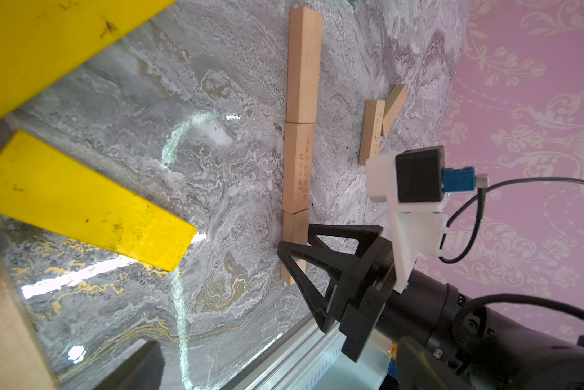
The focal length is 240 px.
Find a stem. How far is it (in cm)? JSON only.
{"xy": [299, 150], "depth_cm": 21.0}
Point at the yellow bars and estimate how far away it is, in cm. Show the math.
Pixel: (87, 210)
Edges: (72, 238), (98, 173)
Apparent size = sqrt((98 - 72)^2 + (238 - 173)^2) = 70 px
Actual size ≈ 3.0 cm
Depth = focal length * actual size / apparent size = 240 * 3.0 / 70 = 10.3 cm
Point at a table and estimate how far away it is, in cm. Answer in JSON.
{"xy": [229, 188], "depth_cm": 18.4}
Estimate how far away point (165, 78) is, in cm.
13.4
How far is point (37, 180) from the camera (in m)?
0.097
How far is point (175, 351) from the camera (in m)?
0.186
